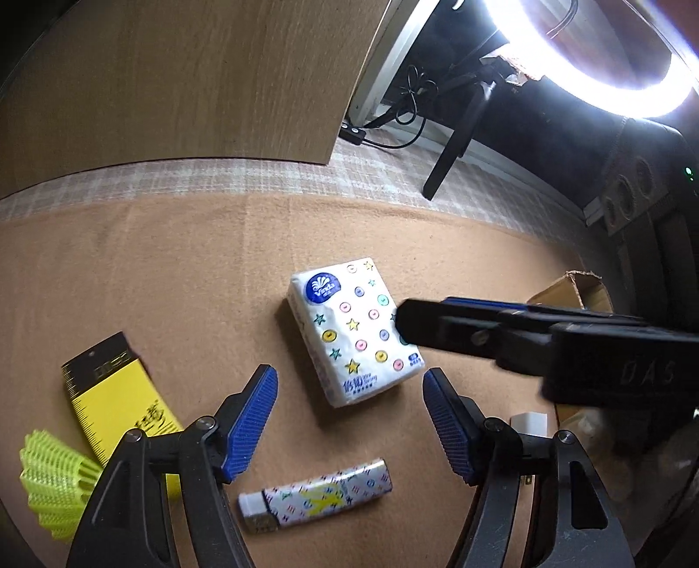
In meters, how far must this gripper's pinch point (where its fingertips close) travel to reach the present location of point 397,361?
0.024

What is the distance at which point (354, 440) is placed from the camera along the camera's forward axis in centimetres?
13.3

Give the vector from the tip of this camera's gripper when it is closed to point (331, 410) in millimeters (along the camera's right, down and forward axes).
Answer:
(-11, 27, 6)

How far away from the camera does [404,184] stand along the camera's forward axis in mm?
261

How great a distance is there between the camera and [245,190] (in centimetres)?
18.6

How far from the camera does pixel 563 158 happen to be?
0.427m

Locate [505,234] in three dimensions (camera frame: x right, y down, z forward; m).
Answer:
(0.195, -0.079, 0.293)

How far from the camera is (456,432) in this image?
0.246 feet

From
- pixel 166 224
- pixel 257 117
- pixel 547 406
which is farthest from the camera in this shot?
pixel 547 406

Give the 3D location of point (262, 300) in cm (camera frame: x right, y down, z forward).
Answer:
(-5.2, 0.2, 15.1)

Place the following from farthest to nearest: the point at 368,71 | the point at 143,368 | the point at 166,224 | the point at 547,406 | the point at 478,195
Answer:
1. the point at 478,195
2. the point at 368,71
3. the point at 547,406
4. the point at 166,224
5. the point at 143,368

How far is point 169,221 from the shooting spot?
0.149 m

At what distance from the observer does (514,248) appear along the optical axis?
0.286 meters

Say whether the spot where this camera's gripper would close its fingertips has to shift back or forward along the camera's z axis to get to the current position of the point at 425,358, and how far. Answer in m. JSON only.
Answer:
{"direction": "forward", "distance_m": 0.042}

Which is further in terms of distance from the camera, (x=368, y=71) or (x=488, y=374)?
(x=368, y=71)

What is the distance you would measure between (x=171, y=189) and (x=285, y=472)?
0.685 feet

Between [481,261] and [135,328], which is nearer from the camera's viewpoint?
[135,328]

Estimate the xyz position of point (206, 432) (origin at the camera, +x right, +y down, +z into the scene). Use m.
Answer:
(-0.045, 0.042, 0.066)

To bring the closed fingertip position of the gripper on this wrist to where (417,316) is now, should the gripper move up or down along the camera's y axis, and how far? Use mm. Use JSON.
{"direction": "up", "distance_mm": 28}

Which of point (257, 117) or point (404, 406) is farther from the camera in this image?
point (257, 117)

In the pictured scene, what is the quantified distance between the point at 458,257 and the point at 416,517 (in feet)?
0.701

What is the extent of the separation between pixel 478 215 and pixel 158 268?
0.327 metres

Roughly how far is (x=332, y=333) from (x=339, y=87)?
19.1 centimetres

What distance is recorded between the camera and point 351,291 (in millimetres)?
142

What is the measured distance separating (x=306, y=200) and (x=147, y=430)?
0.603 feet

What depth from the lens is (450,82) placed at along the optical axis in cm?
21.5
